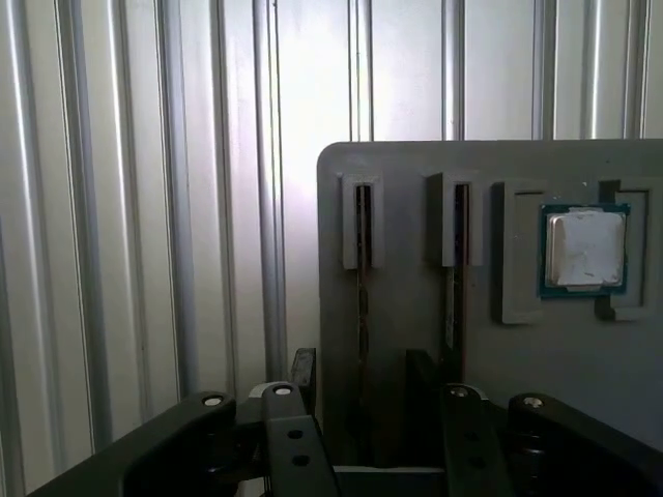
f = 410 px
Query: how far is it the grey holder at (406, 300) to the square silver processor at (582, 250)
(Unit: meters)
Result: 0.072 meters
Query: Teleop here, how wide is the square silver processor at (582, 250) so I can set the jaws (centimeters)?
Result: 3.2 centimeters
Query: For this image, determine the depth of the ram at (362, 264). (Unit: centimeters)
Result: 15.3 centimeters
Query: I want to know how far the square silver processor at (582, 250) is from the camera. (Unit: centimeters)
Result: 16.0 centimeters
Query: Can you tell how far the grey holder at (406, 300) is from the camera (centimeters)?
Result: 17.0 centimeters
